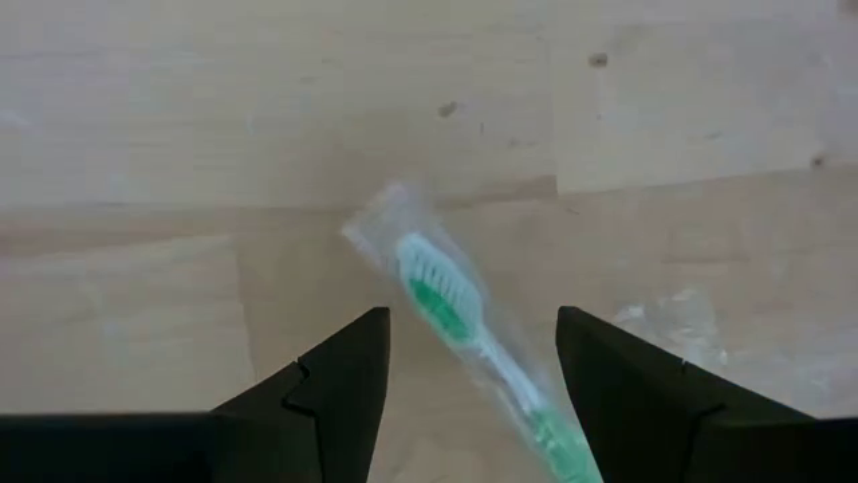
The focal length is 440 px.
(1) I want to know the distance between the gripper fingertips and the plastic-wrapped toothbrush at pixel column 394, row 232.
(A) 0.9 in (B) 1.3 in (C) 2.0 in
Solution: (B) 1.3 in
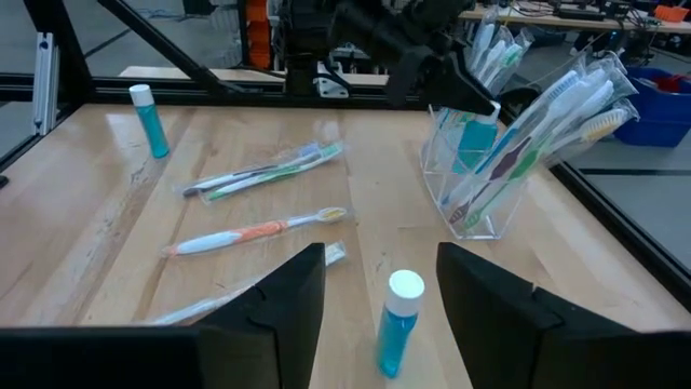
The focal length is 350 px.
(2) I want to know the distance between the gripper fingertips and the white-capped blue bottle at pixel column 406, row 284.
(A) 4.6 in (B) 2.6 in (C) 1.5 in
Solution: (A) 4.6 in
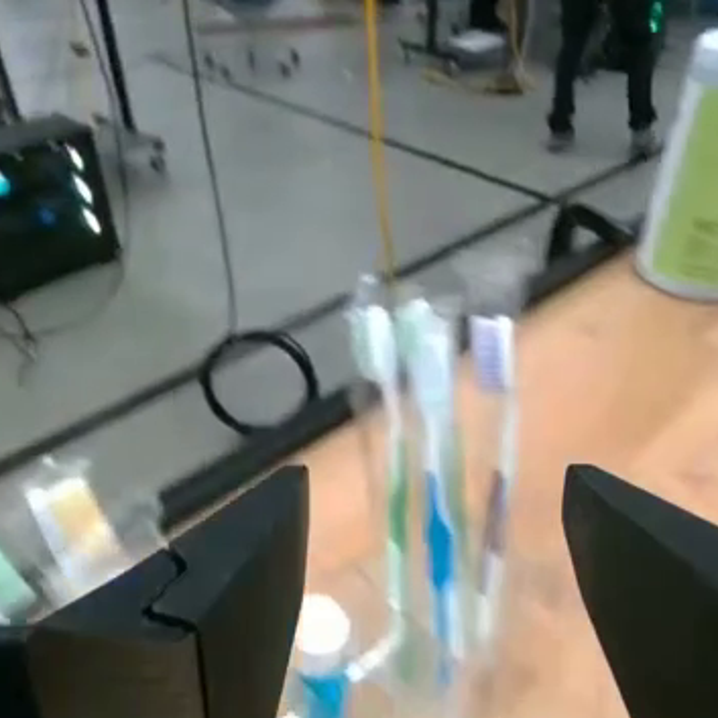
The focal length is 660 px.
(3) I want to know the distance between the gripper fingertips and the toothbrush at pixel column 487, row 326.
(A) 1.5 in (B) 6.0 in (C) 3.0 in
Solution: (B) 6.0 in
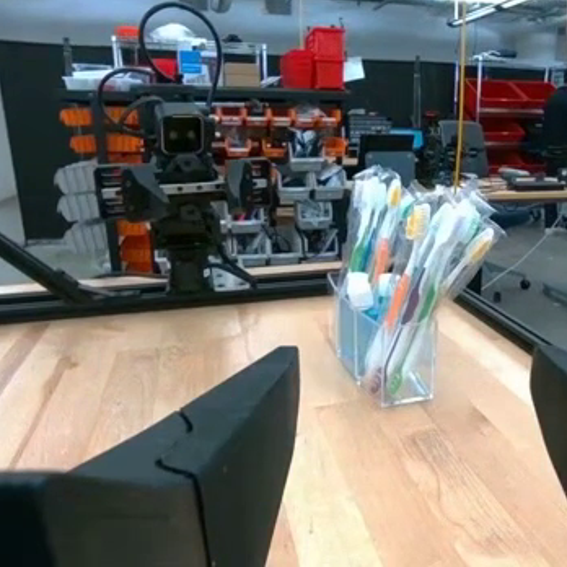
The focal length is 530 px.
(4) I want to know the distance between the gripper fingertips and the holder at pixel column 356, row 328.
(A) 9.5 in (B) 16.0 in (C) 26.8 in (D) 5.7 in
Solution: (B) 16.0 in
